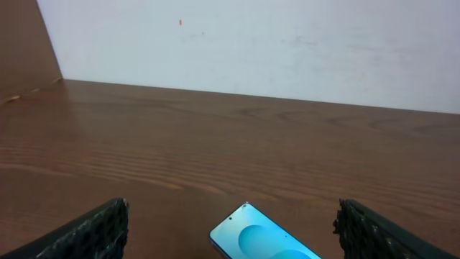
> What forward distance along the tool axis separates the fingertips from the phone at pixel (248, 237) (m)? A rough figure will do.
That'd be 0.11 m.
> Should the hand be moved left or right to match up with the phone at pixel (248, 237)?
Right, I think.
